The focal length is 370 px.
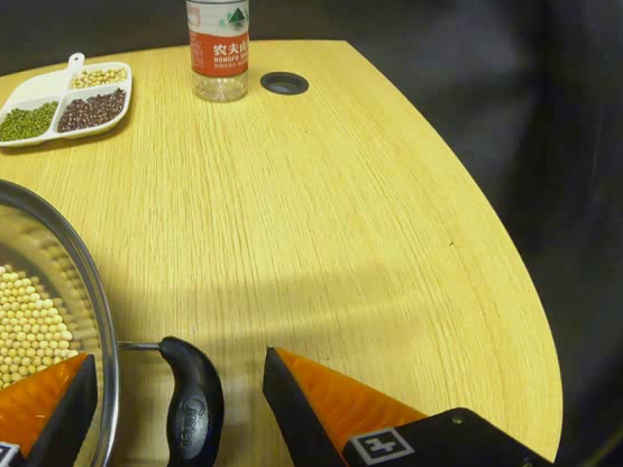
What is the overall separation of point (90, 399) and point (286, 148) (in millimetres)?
265

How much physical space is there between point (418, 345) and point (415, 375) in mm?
22

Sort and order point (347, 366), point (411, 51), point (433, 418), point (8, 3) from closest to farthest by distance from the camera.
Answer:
point (433, 418) < point (347, 366) < point (8, 3) < point (411, 51)

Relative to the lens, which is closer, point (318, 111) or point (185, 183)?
point (185, 183)

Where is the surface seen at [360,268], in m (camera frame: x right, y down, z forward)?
(0.035, 0.027, 0.244)

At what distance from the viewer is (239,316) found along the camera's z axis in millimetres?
208

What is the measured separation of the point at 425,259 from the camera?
0.259 meters

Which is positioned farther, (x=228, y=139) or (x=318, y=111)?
(x=318, y=111)

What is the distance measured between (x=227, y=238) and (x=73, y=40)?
0.417 meters

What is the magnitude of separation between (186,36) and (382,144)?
0.325 metres

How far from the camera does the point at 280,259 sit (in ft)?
0.781

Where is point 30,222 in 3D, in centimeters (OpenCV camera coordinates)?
(-14.8, -0.5, 15.0)

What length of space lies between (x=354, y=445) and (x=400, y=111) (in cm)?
37.4

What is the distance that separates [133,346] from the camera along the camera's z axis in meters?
0.175

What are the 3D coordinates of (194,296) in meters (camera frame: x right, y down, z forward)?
(-0.069, 0.045, 0.210)

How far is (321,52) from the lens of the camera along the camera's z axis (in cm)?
45.7

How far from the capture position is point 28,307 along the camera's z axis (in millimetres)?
175

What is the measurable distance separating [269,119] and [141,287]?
0.221 m

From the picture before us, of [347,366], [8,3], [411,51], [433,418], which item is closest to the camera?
[433,418]

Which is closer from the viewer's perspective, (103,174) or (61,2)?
(103,174)

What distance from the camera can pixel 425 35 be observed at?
0.492m

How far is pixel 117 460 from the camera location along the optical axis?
13.8cm

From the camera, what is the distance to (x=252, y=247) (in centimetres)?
24.0
